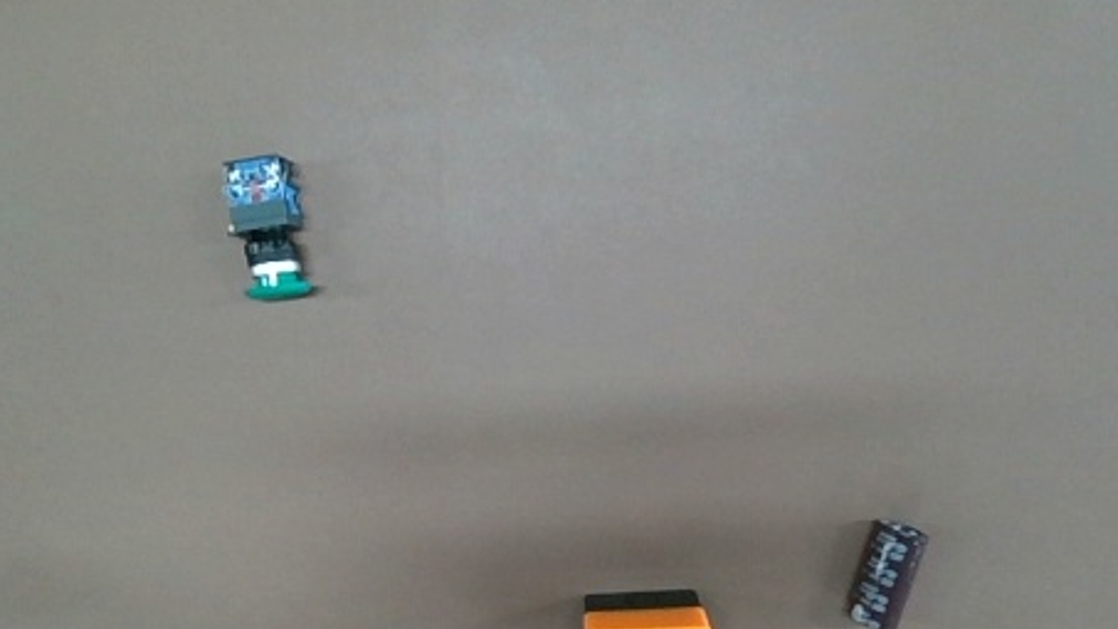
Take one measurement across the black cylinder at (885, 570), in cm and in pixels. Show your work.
Physical span ≈ 6.7 cm
Edges: (866, 628), (902, 523)
Apparent span = √((902 − 866)² + (628 − 523)²) = 111 px
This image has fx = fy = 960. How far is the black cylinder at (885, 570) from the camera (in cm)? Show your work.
Depth = focal length × physical span / apparent span = 960 × 6.7 / 111 = 57.9 cm
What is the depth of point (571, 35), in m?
0.543
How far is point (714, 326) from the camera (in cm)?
56.9
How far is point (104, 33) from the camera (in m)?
0.554
